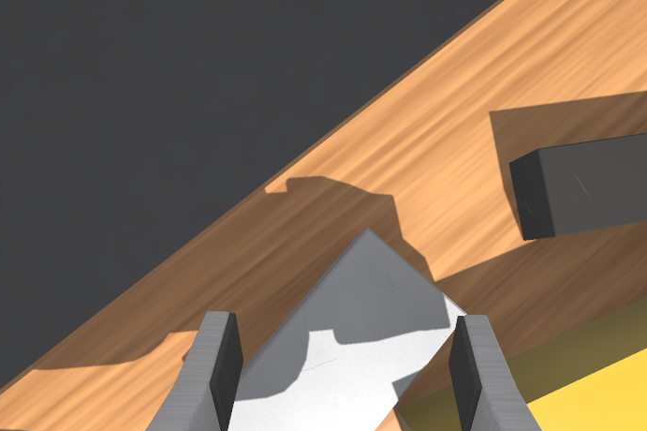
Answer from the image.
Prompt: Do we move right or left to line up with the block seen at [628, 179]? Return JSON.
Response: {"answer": "right"}

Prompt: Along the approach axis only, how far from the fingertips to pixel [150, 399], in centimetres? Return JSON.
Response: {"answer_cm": 0.5}

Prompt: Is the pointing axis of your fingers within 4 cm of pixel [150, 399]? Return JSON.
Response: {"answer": false}

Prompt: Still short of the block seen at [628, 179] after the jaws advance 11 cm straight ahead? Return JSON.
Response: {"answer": false}

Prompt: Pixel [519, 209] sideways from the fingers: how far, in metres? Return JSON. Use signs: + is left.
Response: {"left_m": -0.066}

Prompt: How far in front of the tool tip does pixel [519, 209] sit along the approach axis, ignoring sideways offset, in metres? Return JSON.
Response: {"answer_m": 0.061}

